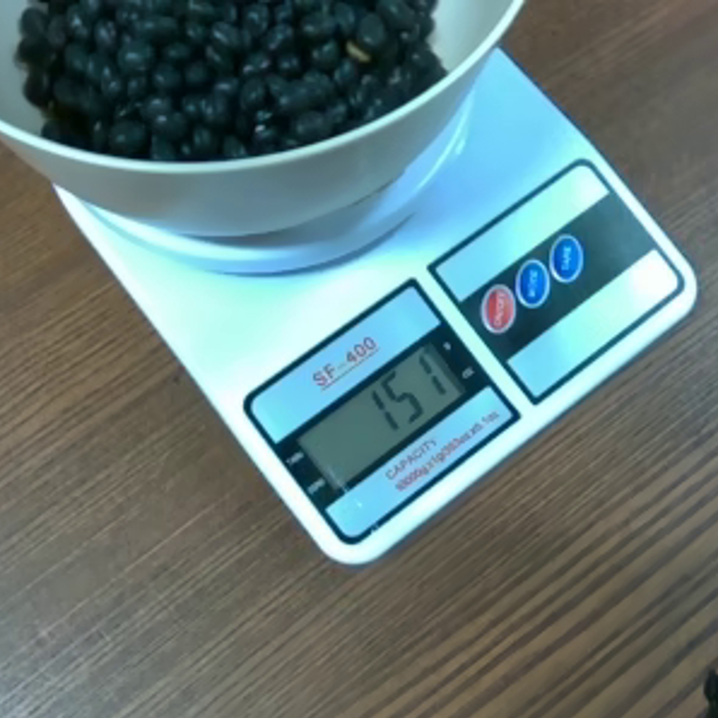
From the camera, how far is the scale, in centimeters? Leave out the unit.
24.4

What's the actual width across the display, in centimeters? Leave out the unit.
2.0

I want the one farther from the camera, the bowl or the display.
display

